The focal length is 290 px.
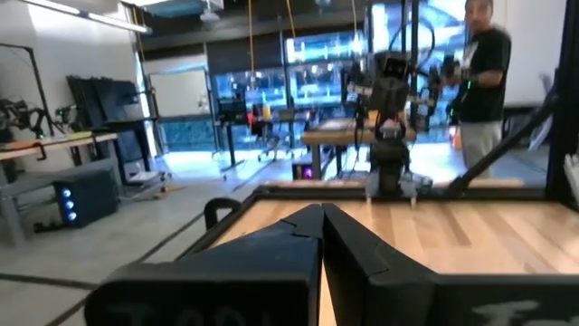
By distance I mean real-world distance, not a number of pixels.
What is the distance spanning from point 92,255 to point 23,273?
1.465ft

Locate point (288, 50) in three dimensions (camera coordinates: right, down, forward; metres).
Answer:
(-0.067, -1.804, 4.567)

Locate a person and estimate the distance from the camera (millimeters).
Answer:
(479, 81), 1978 millimeters

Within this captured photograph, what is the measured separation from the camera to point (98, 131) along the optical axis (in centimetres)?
343.4

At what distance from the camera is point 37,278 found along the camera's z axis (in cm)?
212.9

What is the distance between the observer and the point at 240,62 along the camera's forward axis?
4.765 metres

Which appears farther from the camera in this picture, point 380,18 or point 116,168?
point 380,18

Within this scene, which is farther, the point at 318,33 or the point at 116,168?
the point at 318,33

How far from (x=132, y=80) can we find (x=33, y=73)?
1387mm

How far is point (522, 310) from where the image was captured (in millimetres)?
36

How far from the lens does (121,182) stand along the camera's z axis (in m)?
3.817

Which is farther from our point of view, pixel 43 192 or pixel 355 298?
pixel 43 192

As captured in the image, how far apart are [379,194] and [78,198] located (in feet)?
10.595

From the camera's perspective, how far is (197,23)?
187.52 inches

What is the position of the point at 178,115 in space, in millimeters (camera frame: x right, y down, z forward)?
(-1967, -872, 5056)

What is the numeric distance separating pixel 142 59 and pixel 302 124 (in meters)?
3.026

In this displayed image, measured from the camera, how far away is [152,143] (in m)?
4.938

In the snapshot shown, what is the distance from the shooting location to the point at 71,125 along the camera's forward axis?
344.4cm
